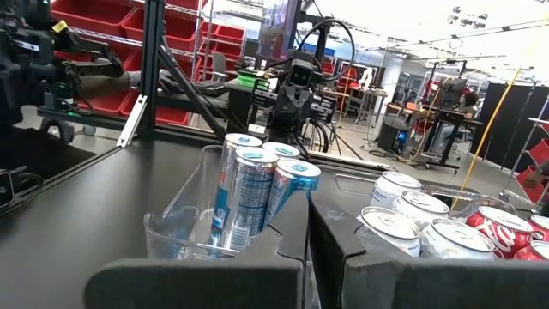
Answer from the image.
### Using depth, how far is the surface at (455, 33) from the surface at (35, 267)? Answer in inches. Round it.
215 in

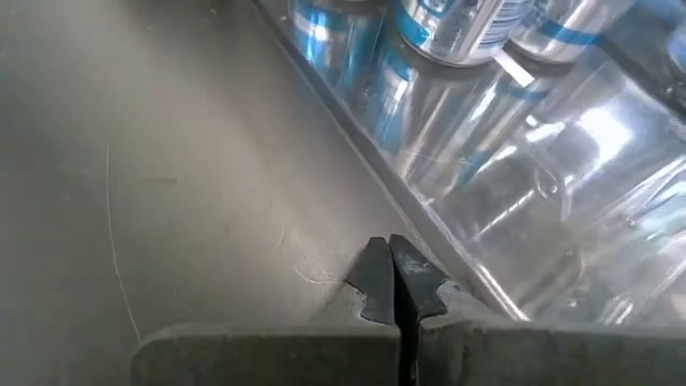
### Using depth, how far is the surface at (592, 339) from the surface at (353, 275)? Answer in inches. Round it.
2 in

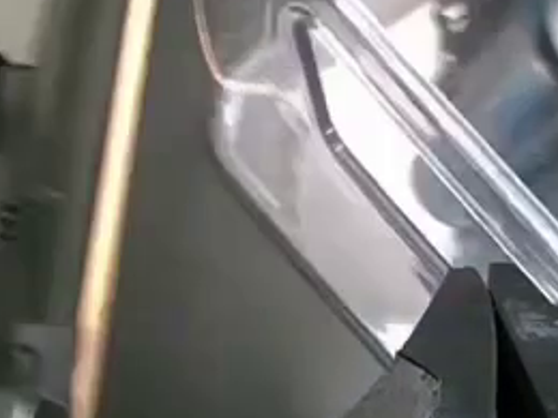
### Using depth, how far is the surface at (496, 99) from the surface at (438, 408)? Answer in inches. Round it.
7 in

